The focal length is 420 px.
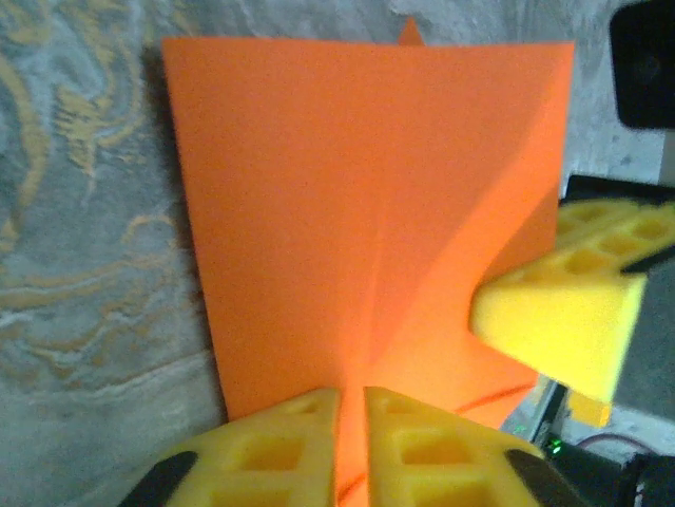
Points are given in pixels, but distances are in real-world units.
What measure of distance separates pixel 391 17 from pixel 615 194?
11.0 cm

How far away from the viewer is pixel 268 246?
0.246 ft

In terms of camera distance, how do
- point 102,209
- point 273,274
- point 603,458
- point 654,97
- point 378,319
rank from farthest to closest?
point 603,458, point 654,97, point 378,319, point 273,274, point 102,209

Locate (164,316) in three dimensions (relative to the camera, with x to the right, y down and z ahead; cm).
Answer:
(-2.8, 1.0, 6.4)

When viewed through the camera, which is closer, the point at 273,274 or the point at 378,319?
the point at 273,274

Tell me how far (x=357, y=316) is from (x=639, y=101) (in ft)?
0.41

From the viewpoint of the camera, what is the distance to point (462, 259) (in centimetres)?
12.0

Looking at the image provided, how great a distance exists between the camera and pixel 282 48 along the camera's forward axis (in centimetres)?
6.8

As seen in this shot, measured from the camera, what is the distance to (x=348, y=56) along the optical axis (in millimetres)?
79

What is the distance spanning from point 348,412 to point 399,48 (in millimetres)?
82

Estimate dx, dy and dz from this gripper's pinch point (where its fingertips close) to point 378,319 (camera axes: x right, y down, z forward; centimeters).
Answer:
(0.7, -1.9, 0.6)

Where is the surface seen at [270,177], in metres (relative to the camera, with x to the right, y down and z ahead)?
(-0.012, -0.013, 0.072)

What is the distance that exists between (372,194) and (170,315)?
50 mm

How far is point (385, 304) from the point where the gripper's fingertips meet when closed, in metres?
0.03

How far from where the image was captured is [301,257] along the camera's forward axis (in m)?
0.08

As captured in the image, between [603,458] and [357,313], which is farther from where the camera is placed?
[603,458]

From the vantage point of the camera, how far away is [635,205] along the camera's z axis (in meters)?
0.13

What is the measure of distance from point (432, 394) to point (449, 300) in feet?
0.10

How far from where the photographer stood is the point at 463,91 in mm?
105

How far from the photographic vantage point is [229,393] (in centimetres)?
7.5

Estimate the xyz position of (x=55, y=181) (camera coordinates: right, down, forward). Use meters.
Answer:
(-0.035, -0.009, 0.049)

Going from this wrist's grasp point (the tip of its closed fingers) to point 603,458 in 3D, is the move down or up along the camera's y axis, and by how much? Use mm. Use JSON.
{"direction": "down", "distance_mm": 145}

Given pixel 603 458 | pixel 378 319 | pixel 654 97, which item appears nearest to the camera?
pixel 378 319

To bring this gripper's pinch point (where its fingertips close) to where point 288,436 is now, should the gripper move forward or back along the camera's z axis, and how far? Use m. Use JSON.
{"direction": "back", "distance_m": 0.022}

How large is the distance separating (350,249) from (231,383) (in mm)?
37

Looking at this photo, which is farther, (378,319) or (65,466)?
(378,319)

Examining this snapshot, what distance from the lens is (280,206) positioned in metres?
0.07
